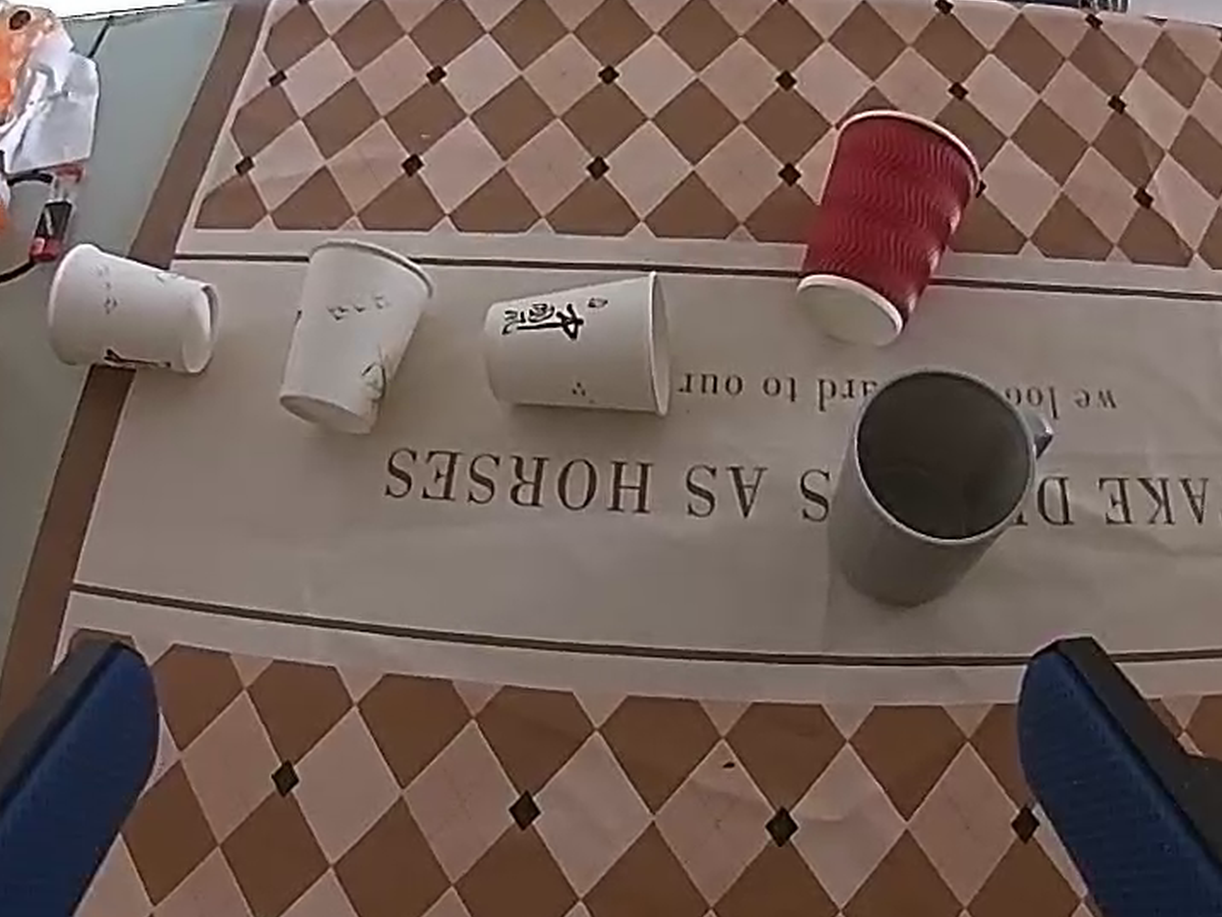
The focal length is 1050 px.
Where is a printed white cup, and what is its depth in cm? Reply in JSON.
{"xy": [596, 340], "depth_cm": 53.1}
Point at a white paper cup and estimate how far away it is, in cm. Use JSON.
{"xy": [360, 301], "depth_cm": 55.8}
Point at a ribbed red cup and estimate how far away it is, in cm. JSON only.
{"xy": [900, 186], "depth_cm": 55.3}
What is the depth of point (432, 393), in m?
0.596
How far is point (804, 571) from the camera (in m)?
0.523
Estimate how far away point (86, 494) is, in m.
0.577
